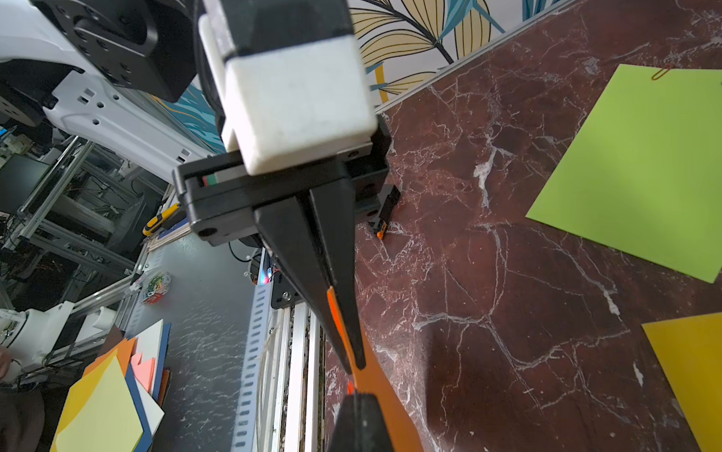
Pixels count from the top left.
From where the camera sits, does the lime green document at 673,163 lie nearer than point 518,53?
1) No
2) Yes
2
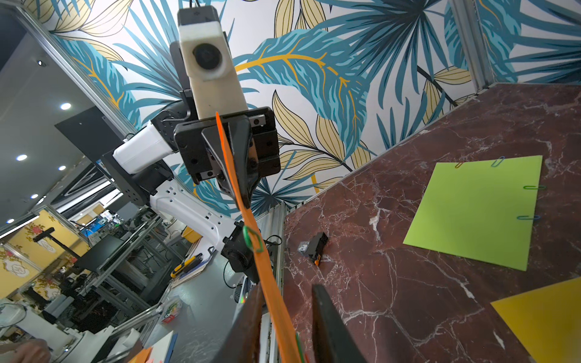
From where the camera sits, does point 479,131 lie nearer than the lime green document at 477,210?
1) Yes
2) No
2
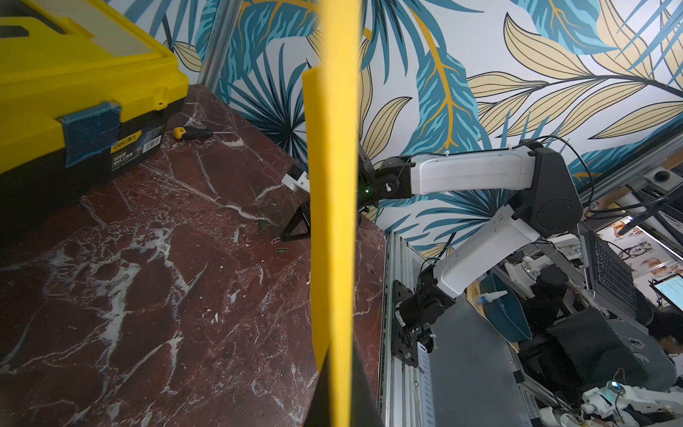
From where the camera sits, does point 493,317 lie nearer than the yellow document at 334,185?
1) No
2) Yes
1
